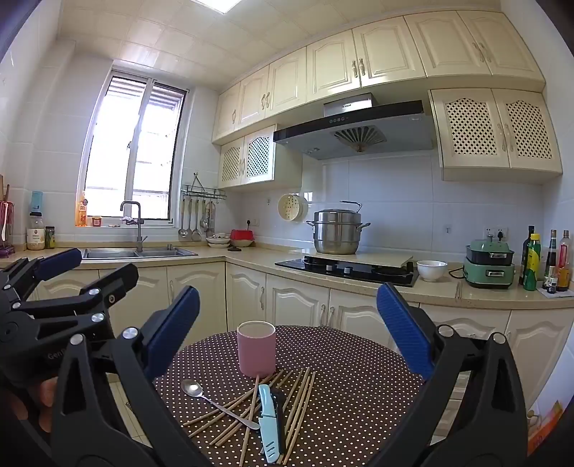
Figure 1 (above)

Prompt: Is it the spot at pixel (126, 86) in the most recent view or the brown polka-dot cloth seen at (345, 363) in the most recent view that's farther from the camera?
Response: The spot at pixel (126, 86) in the most recent view.

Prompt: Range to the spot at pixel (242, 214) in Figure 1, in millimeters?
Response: Roughly 2232 mm.

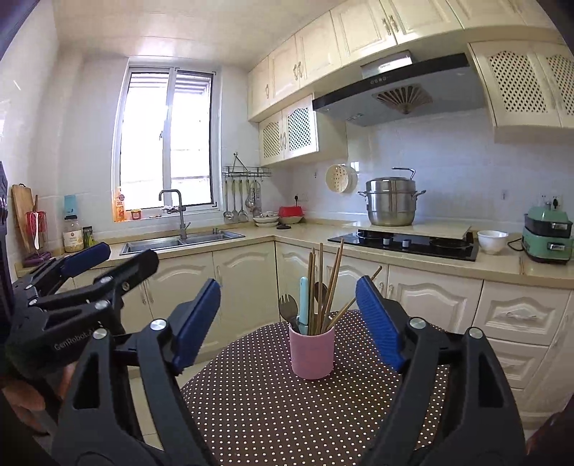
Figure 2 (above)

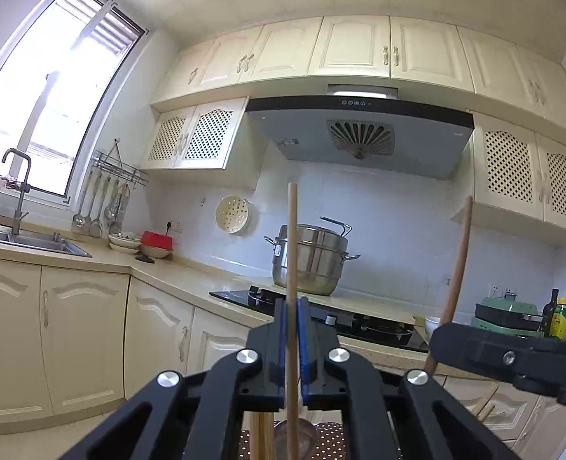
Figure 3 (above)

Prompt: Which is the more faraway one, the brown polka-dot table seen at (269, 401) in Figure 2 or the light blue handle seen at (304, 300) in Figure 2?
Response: The light blue handle.

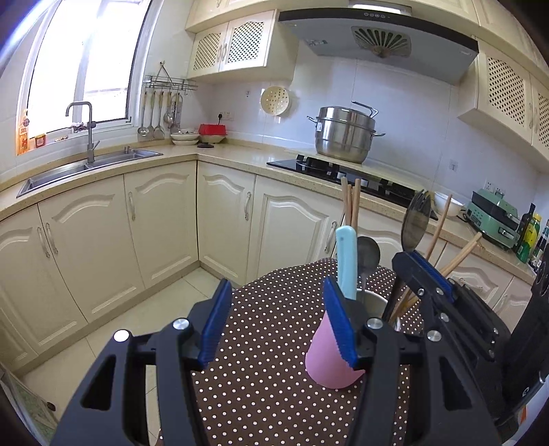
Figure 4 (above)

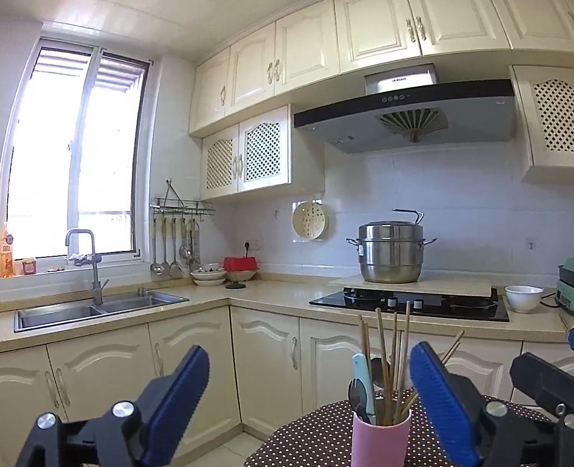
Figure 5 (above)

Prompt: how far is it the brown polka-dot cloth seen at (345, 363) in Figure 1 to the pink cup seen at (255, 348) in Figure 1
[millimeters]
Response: Roughly 226 mm.

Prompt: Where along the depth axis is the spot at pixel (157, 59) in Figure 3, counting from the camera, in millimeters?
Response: Roughly 1326 mm.

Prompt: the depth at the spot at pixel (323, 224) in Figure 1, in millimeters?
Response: Roughly 1213 mm.

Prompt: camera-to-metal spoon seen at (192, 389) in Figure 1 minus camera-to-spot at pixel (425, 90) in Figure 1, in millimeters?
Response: Roughly -547 mm.

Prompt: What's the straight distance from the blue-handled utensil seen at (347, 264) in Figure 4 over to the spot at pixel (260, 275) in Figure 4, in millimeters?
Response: Roughly 930 mm.

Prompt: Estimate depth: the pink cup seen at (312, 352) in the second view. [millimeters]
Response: Roughly 325 mm.

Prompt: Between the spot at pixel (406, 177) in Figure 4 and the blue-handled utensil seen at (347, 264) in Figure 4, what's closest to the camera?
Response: The blue-handled utensil seen at (347, 264) in Figure 4.

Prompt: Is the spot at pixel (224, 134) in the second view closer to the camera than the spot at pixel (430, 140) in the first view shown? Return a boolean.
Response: False

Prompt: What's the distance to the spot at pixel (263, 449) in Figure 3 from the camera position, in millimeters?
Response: Roughly 108 mm.

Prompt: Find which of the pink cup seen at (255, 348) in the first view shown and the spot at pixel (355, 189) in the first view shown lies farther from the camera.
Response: The spot at pixel (355, 189) in the first view shown.

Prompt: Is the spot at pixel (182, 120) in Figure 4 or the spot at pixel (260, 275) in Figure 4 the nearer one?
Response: The spot at pixel (260, 275) in Figure 4.

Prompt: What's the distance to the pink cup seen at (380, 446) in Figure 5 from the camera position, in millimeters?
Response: Roughly 296 mm.

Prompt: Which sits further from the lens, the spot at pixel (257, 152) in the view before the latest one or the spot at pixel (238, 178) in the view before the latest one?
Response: The spot at pixel (257, 152) in the view before the latest one.

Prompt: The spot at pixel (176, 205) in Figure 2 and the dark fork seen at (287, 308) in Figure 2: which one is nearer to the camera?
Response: The dark fork seen at (287, 308) in Figure 2.

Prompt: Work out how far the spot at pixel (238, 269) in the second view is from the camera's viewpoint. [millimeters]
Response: Roughly 1306 mm.

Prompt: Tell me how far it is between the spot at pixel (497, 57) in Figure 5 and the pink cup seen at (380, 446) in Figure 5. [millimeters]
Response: Roughly 1289 mm.

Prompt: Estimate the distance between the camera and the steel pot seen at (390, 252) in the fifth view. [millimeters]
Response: Roughly 1110 mm.

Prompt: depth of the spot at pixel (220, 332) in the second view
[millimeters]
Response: Roughly 1249 mm.

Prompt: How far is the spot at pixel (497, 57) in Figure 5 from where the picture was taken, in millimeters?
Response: Roughly 795 mm.

